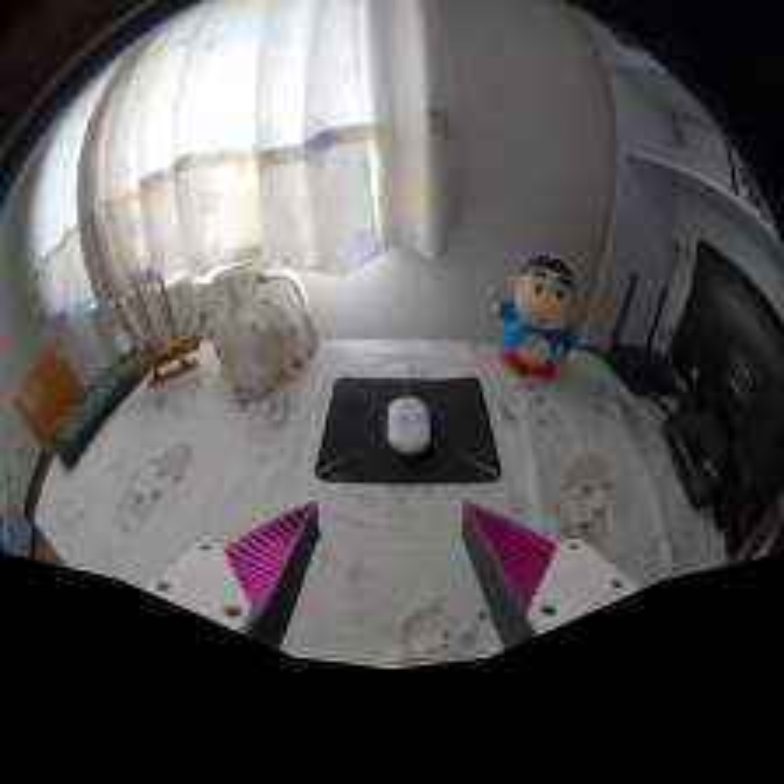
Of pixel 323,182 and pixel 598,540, pixel 598,540 is lower.
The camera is 13.8in above the table.
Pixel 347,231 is 7.8in above the table.
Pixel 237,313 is 5.1in above the table.
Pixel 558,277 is 8.1in above the table.
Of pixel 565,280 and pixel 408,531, pixel 408,531 is lower.
